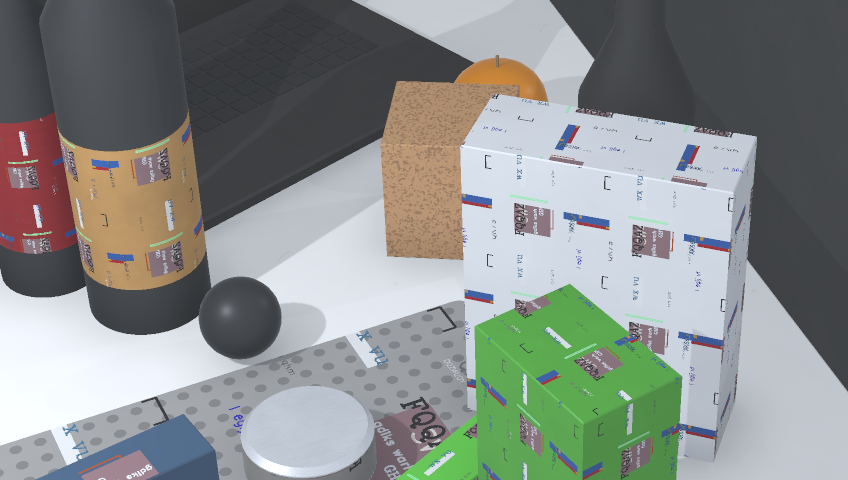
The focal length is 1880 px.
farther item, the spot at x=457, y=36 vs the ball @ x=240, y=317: the spot at x=457, y=36
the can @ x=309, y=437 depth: 117.8 centimetres
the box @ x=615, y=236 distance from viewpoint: 112.0 centimetres
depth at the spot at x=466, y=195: 114.2 centimetres
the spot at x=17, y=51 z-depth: 125.0 centimetres
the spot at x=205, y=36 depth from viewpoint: 163.5 centimetres
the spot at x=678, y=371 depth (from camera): 116.3 centimetres
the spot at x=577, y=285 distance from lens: 115.2 centimetres
